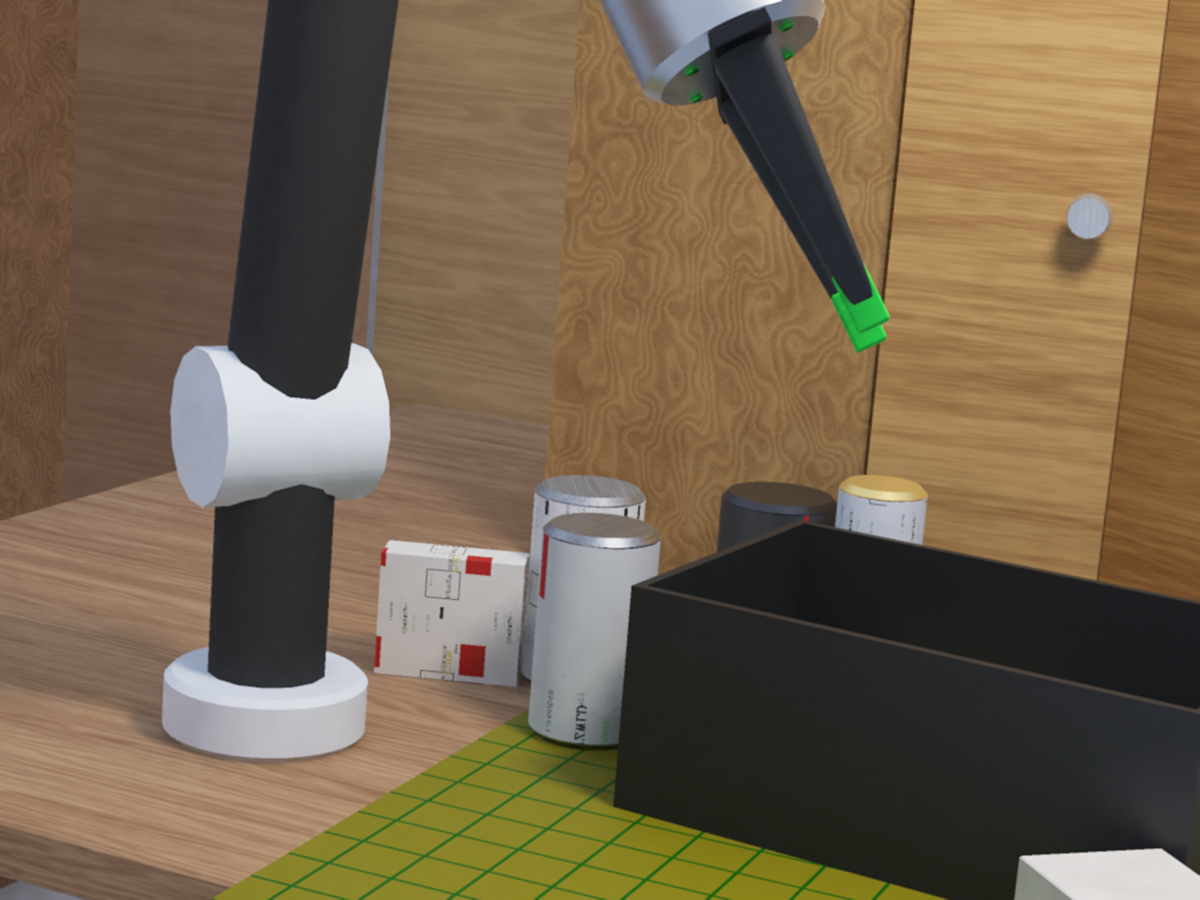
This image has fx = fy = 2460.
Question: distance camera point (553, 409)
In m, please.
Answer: 1.7 metres

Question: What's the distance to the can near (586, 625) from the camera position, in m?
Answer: 1.3 metres

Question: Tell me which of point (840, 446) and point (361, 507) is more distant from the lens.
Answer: point (361, 507)

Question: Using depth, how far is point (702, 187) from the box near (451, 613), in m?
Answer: 0.4 metres

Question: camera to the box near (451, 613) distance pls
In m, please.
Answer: 1.5 metres

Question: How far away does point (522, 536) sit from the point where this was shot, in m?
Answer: 1.8 metres

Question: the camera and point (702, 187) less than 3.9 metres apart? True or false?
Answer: true

